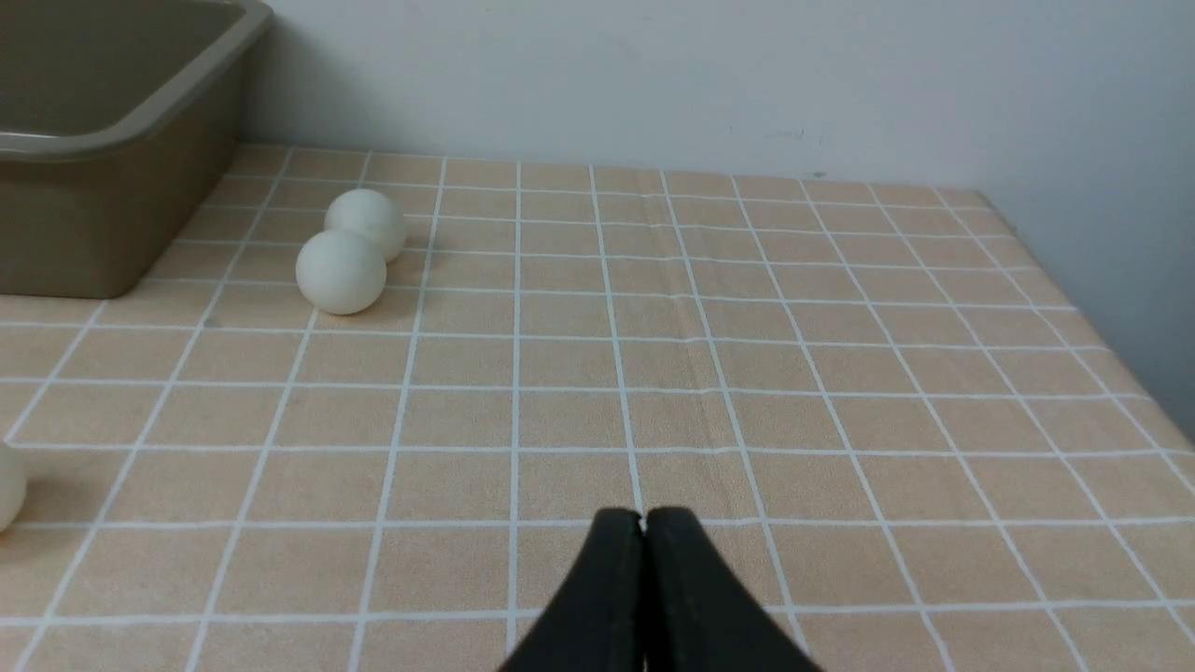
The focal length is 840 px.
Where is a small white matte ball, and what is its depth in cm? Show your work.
Pixel: (10, 463)
Endpoints: (13, 449), (13, 520)
Apparent span = 520 - 449 = 71 px
True span: about 2.4 cm
Distance from the camera = focal length * true span / apparent span = 840 * 2.4 / 71 = 28.4 cm
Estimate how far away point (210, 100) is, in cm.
45.0
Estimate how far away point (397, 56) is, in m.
0.528
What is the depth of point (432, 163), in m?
0.553
